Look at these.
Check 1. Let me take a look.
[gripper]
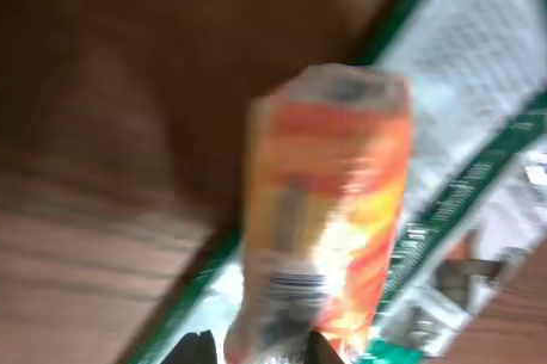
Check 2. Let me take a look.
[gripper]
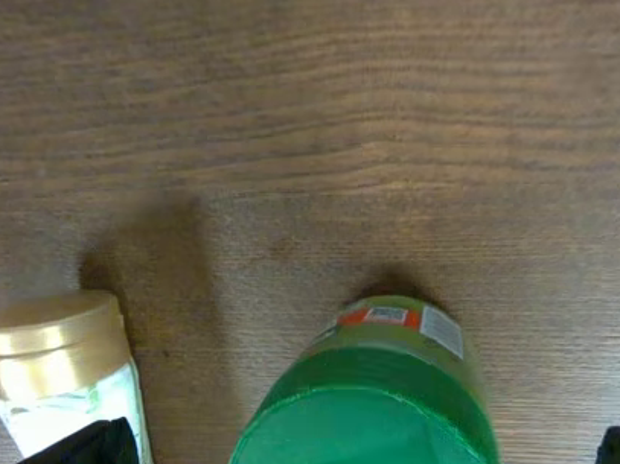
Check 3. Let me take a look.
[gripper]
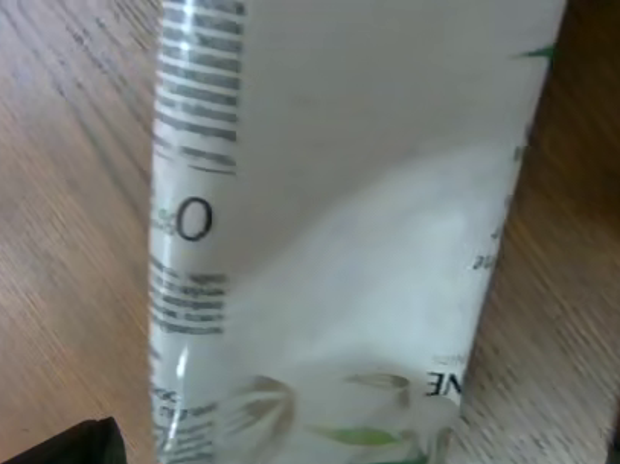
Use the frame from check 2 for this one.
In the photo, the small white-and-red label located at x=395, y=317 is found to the right of the gripper.
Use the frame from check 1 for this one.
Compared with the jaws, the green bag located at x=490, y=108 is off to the right.
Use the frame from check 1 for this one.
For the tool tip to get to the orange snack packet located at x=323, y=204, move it 0.016 m right, 0.040 m up and 0.001 m forward.
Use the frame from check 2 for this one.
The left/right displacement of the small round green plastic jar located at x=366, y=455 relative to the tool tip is 0.003 m right.
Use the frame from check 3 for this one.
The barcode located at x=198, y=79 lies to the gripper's left.
